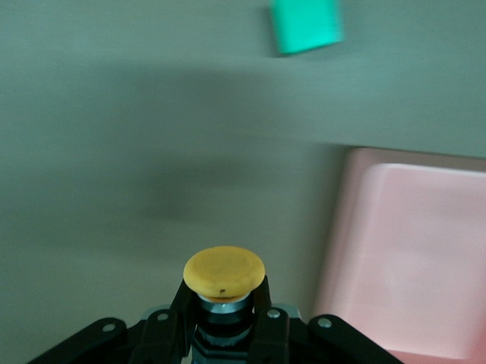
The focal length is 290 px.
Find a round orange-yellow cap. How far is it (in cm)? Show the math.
Location: (224, 272)
Endpoints: (183, 274), (265, 274)
Span in the image = 265 - 183 = 82 px
Real span: about 4.0 cm
Distance from the camera = focal length * real span / span in the image = 290 * 4.0 / 82 = 14.1 cm
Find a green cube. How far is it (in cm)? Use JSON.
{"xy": [307, 25], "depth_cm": 25.9}
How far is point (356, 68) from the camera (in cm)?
31.1
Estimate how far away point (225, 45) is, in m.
0.316
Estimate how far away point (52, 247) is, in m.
0.434
